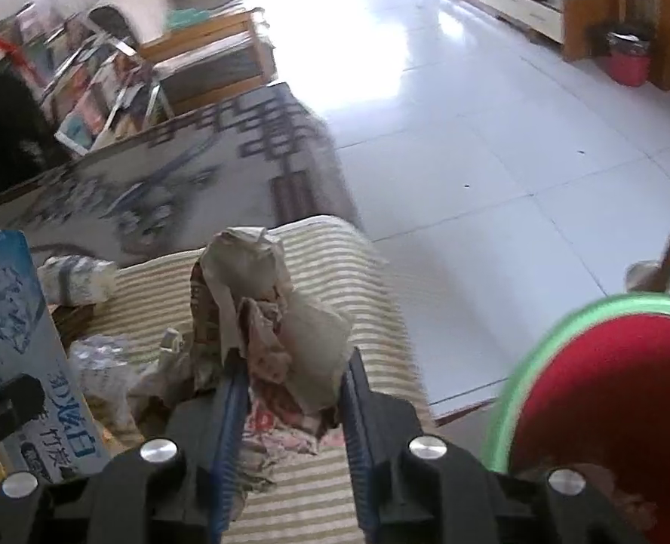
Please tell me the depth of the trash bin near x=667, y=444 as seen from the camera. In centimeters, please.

28.5cm

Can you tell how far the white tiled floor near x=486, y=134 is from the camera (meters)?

1.749m

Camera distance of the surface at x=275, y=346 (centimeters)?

11.7cm

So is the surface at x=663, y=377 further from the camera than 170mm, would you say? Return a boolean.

True

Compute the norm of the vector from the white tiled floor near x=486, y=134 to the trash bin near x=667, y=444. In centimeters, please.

165.1cm

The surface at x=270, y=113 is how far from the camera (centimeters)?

64.7cm

